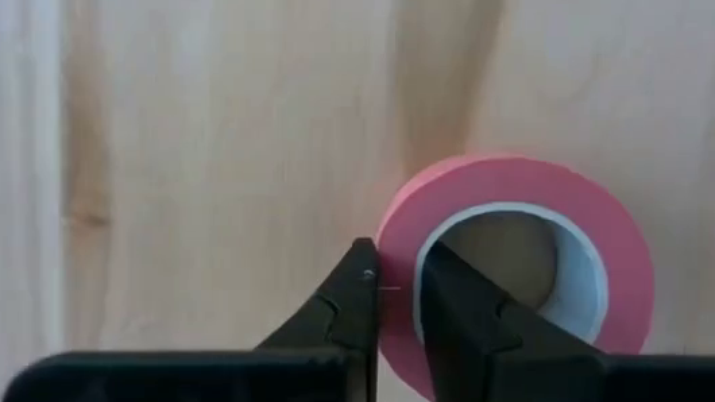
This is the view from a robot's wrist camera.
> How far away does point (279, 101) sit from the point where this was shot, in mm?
Estimated at 116 mm.
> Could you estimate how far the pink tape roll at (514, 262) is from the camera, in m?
The pink tape roll at (514, 262) sits about 0.116 m away.
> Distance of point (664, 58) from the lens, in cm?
The camera is 10.7 cm from point (664, 58).
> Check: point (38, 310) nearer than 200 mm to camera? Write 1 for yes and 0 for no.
1
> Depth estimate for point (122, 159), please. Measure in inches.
Looks like 4.8 in.
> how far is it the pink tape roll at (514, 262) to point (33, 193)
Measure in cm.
About 13.8 cm apart.
